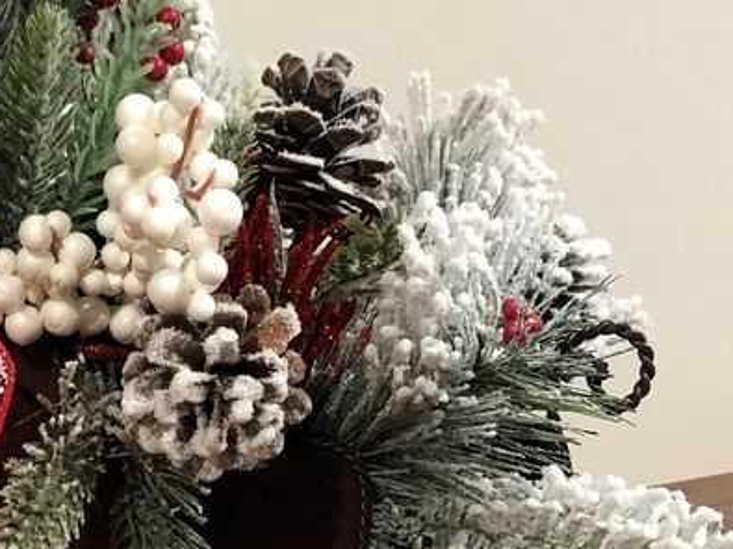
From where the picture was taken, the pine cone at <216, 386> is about 60.9 centimetres away.
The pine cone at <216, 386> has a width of 6.1 centimetres.
